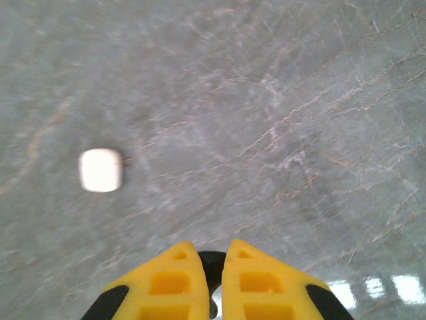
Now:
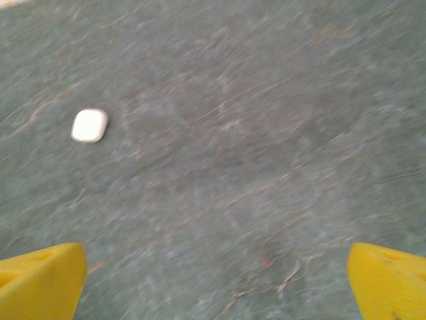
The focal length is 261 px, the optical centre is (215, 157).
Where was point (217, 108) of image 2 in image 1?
[268, 134]
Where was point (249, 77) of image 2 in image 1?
[313, 76]
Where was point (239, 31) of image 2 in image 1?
out of view
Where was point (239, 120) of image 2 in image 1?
[304, 152]
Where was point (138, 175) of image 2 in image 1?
[177, 231]
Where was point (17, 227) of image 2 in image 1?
[65, 284]
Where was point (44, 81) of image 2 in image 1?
[27, 99]
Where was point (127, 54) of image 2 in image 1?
[119, 47]
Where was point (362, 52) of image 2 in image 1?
out of view
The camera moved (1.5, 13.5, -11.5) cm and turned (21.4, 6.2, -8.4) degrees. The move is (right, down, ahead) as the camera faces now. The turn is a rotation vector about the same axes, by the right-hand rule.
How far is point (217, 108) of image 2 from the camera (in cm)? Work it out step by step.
Match in image 1: (268, 134)
Lens distortion: small
Without the rotation = (268, 134) rotated by (-21.4, -6.2, 8.4) degrees = (236, 239)
Shift in y = 239 − 108 = 131 px
Pixels from centre = 239 − 157 = 82 px
Depth = (focal length × move down − pixels from centre × move ahead) ÷ shift = (261 × 13.5 − 82 × (-11.5)) ÷ 131 = (3523.5 − (-943)) ÷ 131 = 4466.5 ÷ 131 = 34.1 cm
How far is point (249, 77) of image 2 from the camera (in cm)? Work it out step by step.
Match in image 1: (313, 76)
Lens distortion: small
Without the rotation = (313, 76) rotated by (-21.4, -6.2, 8.4) degrees = (282, 189)
Shift in y = 189 − 77 = 112 px
Pixels from centre = 189 − 157 = 32 px
Depth = (focal length × move down − pixels from centre × move ahead) ÷ shift = (261 × 13.5 − 32 × (-11.5)) ÷ 112 = (3523.5 − (-368)) ÷ 112 = 3891.5 ÷ 112 = 34.7 cm
